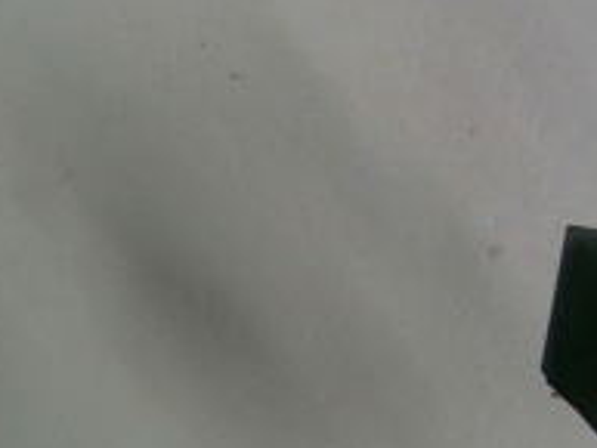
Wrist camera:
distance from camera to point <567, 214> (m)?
Approx. 0.134 metres.

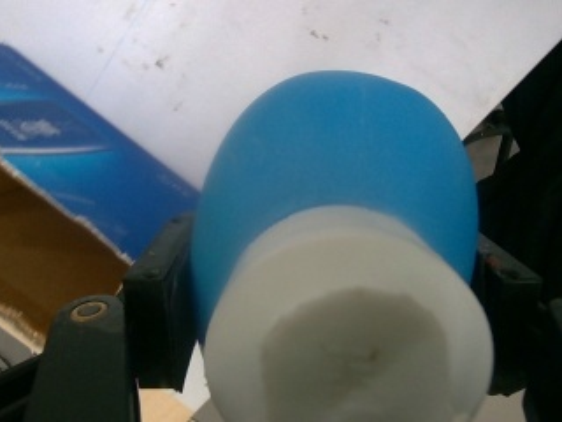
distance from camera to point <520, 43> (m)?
Approx. 0.325 metres.

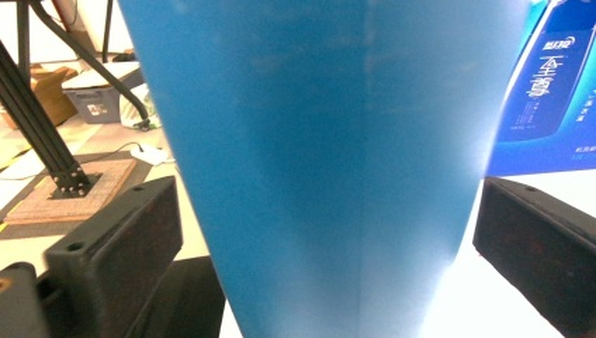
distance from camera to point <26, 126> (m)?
Approx. 1.404 metres.

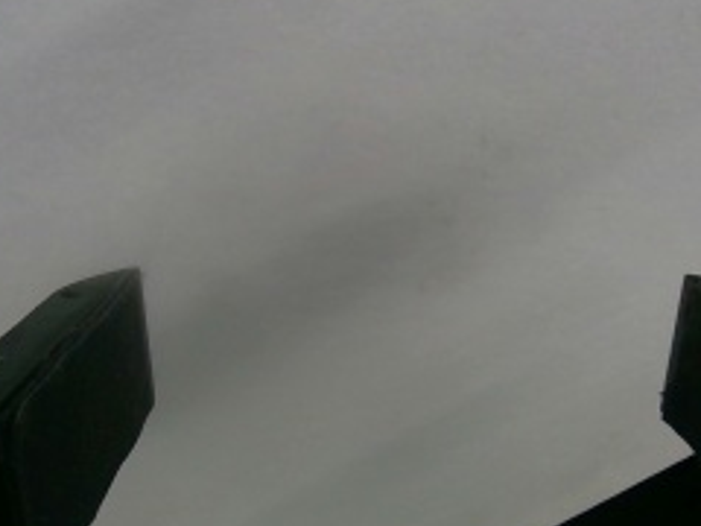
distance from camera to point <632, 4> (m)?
Approx. 0.140 metres.

